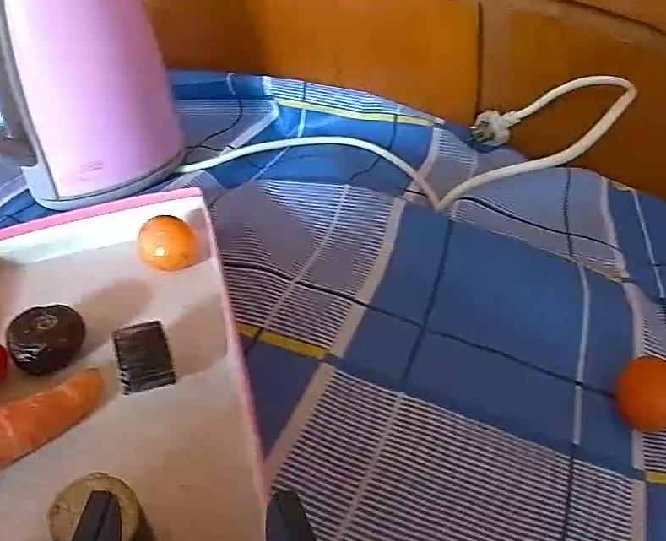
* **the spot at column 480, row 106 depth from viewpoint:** 468 mm.
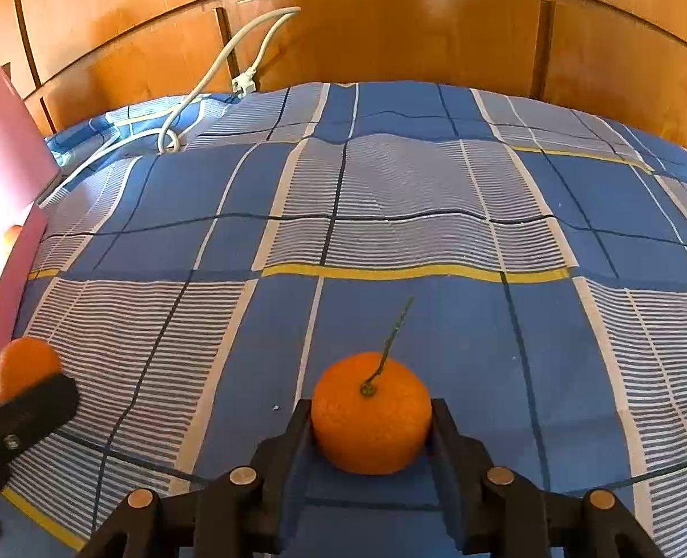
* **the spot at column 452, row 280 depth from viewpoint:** 162 mm.
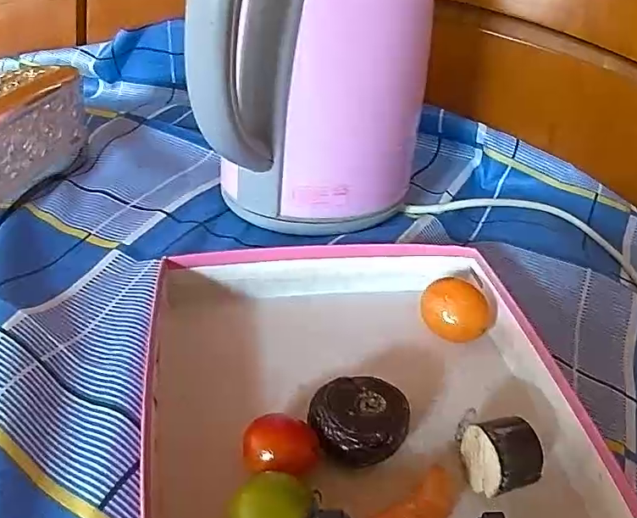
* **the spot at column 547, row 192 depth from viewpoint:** 466 mm.
